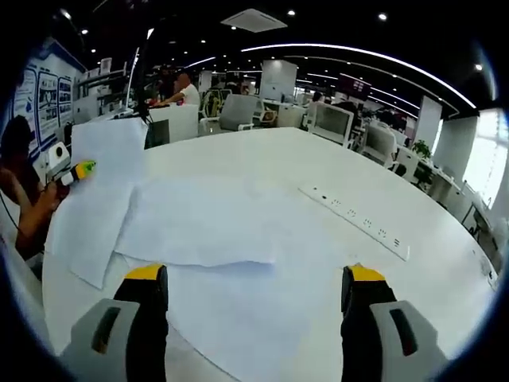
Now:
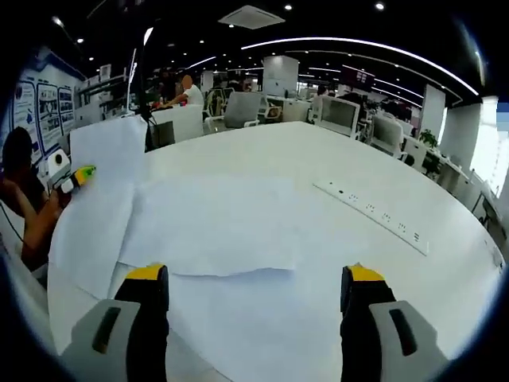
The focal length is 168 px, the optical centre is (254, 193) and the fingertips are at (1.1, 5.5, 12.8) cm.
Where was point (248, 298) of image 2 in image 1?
[231, 287]
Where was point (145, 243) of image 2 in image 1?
[140, 235]
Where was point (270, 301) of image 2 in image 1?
[251, 291]
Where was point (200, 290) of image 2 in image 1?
[187, 278]
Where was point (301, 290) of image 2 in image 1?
[282, 283]
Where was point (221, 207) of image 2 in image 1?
[211, 205]
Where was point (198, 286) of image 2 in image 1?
[186, 275]
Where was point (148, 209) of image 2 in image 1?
[143, 204]
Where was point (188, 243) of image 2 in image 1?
[179, 237]
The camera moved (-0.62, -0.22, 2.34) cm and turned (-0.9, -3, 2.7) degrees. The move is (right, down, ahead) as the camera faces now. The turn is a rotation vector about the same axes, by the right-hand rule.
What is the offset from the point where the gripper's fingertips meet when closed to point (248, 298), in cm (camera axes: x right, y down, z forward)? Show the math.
Same point in image 1: (231, 287)
Lens distortion: too large to triangulate
Estimated depth ≈ 14.9 cm
Right of the camera ≈ -0.6 cm
Down from the camera ≈ 10.8 cm
Offset = (right, down, depth) - fingertips = (-0.6, 10.8, 14.9) - (1.1, 5.5, 12.8) = (-1.7, 5.3, 2.1) cm
Would the fingertips close on that exact spot? no
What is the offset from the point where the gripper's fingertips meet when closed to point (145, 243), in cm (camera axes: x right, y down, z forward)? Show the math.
Same point in image 1: (140, 235)
Lens distortion: too large to triangulate
Estimated depth ≈ 19.1 cm
Right of the camera ≈ -15.2 cm
Down from the camera ≈ 7.1 cm
Offset = (right, down, depth) - fingertips = (-15.2, 7.1, 19.1) - (1.1, 5.5, 12.8) = (-16.3, 1.6, 6.3) cm
Would the fingertips close on that exact spot? no
